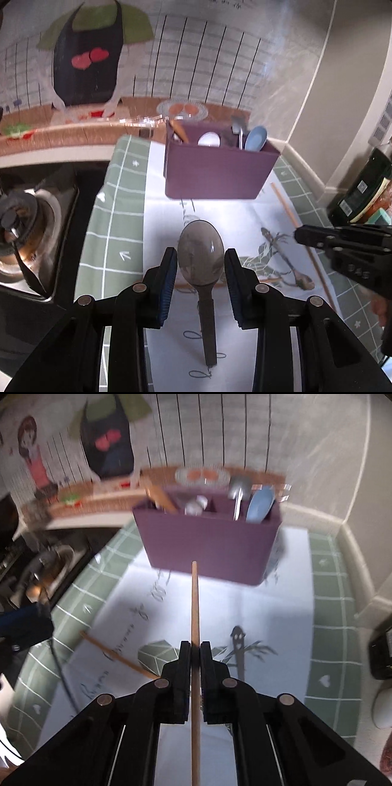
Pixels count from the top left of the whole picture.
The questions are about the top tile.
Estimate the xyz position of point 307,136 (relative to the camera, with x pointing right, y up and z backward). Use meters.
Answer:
(0.295, 0.164, -0.412)

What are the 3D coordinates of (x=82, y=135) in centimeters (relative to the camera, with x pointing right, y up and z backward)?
(-27.3, 14.8, -36.7)

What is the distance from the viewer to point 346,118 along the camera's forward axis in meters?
0.28

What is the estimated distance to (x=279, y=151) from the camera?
297 millimetres

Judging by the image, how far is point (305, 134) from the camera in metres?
0.42

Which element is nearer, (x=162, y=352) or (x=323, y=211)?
(x=162, y=352)

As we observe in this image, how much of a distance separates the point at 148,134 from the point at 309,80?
44.9cm

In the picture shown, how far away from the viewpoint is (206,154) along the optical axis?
0.26 m

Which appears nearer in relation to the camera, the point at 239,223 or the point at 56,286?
the point at 56,286

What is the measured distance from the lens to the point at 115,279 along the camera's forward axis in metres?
0.19

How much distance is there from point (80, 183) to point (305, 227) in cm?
35.5

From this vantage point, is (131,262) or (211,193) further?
(211,193)

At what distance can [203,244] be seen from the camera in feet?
0.39

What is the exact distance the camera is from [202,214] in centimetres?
30.1

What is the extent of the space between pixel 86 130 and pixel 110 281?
34.9 centimetres

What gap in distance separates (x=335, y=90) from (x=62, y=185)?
0.60m

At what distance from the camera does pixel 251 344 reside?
16.2 centimetres
